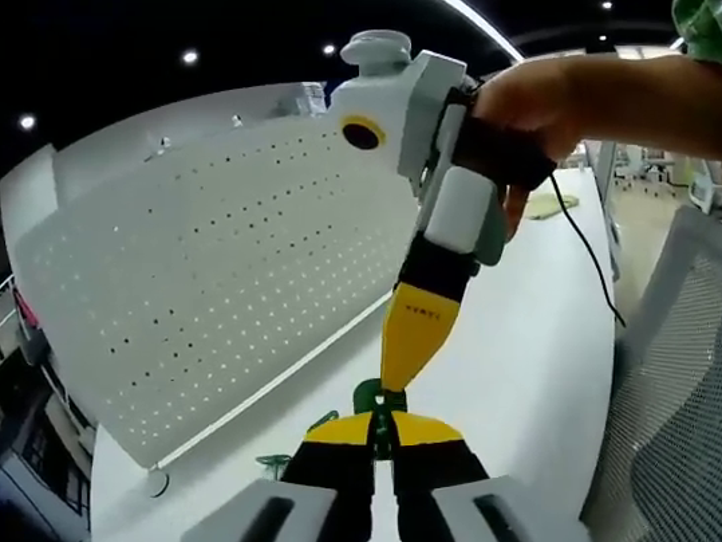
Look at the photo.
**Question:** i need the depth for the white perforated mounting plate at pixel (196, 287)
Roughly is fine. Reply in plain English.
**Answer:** The distance between the lens and the white perforated mounting plate at pixel (196, 287) is 33 cm.

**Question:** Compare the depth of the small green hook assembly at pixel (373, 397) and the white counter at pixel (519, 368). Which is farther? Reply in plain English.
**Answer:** Given the small green hook assembly at pixel (373, 397) and the white counter at pixel (519, 368), the farther one from the lens is the white counter.

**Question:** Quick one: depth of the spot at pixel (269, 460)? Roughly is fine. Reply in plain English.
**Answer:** From the look of it, the spot at pixel (269, 460) is 24 cm from the camera.

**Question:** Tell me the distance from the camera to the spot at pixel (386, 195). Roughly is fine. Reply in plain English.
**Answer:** The spot at pixel (386, 195) has a depth from the camera of 56 cm.

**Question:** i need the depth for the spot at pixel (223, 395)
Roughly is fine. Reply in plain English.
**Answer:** The camera is separated from the spot at pixel (223, 395) by 34 cm.

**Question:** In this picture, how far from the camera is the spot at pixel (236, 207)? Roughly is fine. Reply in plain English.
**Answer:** In this image, the depth of the spot at pixel (236, 207) is roughly 36 cm.

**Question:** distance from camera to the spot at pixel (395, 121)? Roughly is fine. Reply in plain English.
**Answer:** The spot at pixel (395, 121) appears at a camera distance of 13 cm.

